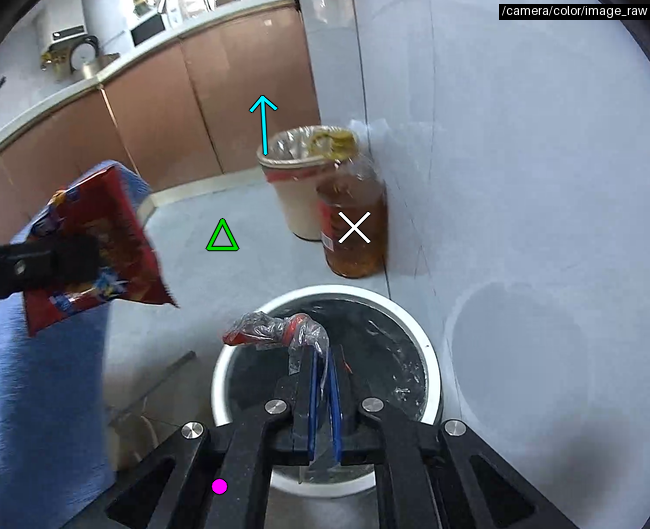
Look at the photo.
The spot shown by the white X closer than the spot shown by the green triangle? Yes.
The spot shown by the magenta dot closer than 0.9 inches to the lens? No.
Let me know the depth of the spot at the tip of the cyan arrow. Around 32.4 inches.
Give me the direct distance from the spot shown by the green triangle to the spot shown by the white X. Around 21.0 inches.
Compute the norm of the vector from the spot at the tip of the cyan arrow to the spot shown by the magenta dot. Around 41.2 inches.
